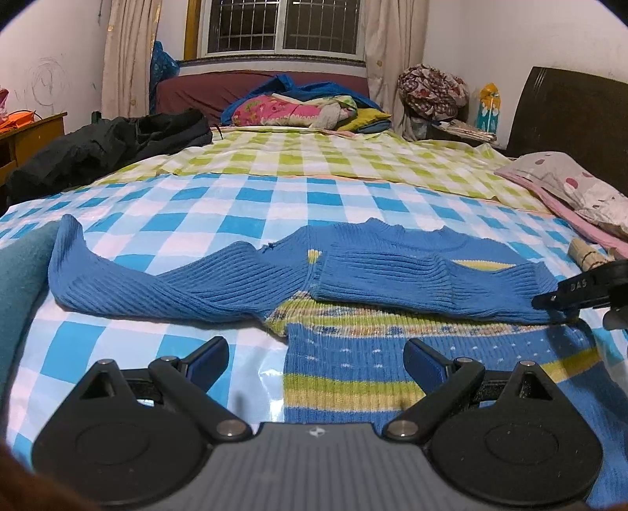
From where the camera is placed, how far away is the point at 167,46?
1.555 meters

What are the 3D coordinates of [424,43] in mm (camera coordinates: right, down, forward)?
(861, -1837, 1687)

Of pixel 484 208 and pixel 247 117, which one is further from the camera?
pixel 247 117

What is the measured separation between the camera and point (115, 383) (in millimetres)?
69

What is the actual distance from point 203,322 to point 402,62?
223.4cm

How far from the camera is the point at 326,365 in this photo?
0.612ft

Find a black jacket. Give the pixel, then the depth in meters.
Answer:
(105, 149), 0.530 meters

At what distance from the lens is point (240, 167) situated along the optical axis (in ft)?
1.902

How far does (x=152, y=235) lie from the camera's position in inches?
12.58

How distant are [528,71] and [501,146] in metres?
0.535

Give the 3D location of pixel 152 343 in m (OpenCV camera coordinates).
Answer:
(-0.119, 0.051, 0.185)

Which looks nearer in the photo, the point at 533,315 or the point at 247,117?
the point at 533,315

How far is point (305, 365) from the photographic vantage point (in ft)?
0.598

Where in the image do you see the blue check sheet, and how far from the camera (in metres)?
[165, 219], 0.356 metres

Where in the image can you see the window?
(283, 26)

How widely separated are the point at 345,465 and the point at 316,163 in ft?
2.118

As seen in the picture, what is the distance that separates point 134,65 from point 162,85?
0.303 metres

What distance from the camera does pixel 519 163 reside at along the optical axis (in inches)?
31.32

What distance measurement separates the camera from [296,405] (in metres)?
0.166

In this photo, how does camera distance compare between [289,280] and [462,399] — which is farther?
[289,280]

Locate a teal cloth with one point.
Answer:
(19, 275)
